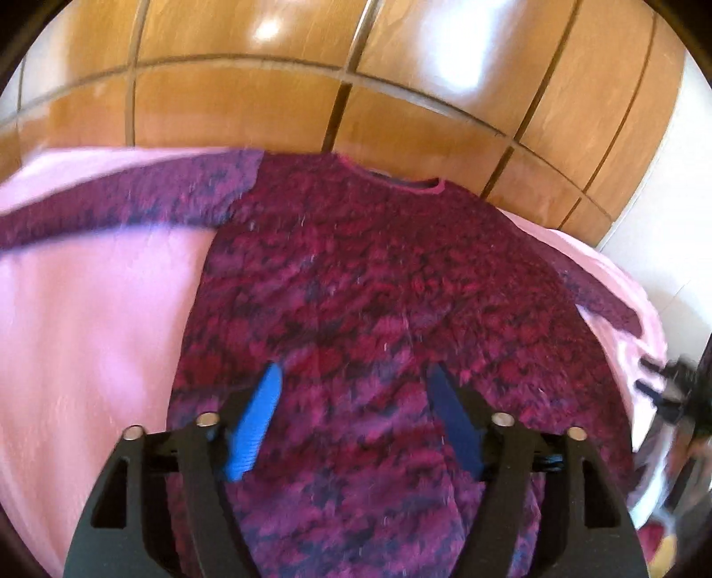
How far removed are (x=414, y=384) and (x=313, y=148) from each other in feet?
1.401

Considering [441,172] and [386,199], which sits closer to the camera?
[386,199]

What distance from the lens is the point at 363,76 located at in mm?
340

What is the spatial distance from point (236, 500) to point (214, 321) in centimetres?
10.6

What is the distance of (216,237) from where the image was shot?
0.665 ft

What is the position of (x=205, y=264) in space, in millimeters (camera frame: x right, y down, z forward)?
(-114, -24, 183)

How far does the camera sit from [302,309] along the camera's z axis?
175mm

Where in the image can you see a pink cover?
[88,337]

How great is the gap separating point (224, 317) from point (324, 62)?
1.330 ft

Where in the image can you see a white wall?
[667,231]

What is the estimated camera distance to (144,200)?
0.663 ft

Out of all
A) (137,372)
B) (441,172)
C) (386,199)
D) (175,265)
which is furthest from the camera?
(441,172)

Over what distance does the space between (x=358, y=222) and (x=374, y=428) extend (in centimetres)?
18.8

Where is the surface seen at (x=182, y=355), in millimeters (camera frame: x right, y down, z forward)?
(-101, 34, 133)

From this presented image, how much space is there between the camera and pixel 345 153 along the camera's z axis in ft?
1.485

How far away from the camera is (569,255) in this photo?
45.4cm

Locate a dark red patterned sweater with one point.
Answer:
(382, 284)

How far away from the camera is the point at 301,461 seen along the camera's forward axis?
0.110 meters

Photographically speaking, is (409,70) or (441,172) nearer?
(409,70)

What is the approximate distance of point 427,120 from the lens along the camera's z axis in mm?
415
